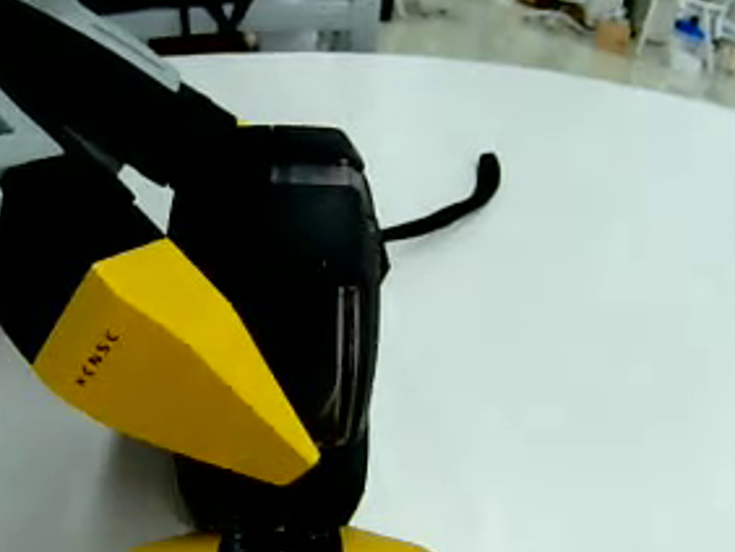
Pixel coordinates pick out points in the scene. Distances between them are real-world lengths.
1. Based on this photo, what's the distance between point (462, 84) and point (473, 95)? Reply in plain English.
The actual distance between point (462, 84) and point (473, 95) is close to 0.020 m.
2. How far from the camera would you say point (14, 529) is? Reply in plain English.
From the lens, point (14, 529) is about 0.120 m away.
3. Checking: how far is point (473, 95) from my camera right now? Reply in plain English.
The picture puts point (473, 95) at a depth of 0.403 m.
